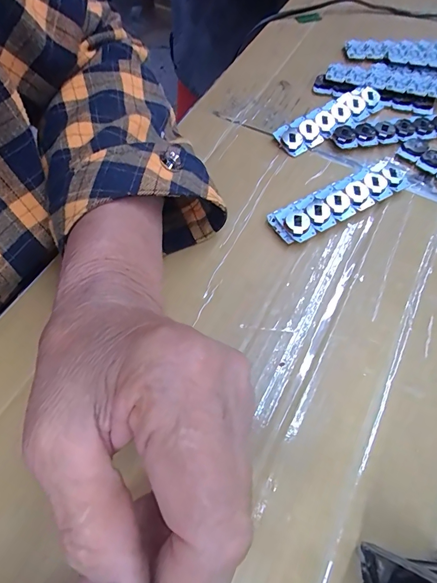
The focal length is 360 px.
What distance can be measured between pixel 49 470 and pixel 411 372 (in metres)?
0.196

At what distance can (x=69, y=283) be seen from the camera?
162 mm

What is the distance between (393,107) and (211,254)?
0.753 ft

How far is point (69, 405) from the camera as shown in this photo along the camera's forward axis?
4.57 inches

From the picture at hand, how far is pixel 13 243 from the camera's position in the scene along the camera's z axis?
0.222 meters

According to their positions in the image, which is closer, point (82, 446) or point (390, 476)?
point (82, 446)

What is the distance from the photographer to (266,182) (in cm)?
28.5

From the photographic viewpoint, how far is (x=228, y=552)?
9.1 cm

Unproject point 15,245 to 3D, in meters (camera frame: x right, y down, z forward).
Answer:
(-0.126, -0.029, 0.223)

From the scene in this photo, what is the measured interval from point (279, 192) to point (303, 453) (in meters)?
0.184

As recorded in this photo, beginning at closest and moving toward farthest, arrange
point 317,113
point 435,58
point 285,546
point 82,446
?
point 82,446 < point 285,546 < point 317,113 < point 435,58

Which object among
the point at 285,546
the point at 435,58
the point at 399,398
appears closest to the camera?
the point at 285,546

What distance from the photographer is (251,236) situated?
0.263 metres

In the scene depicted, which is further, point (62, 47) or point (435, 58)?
point (435, 58)

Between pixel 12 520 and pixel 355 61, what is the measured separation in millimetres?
447

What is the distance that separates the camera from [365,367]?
214 mm

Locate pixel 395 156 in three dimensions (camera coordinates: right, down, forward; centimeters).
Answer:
(14.5, -11.0, 29.5)

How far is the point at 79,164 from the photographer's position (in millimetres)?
201

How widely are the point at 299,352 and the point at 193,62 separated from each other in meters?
0.763

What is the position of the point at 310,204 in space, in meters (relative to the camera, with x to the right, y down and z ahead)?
(0.067, -0.063, 0.262)

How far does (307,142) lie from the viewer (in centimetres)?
30.0

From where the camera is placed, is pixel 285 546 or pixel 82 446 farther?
pixel 285 546

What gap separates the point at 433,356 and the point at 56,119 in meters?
0.281
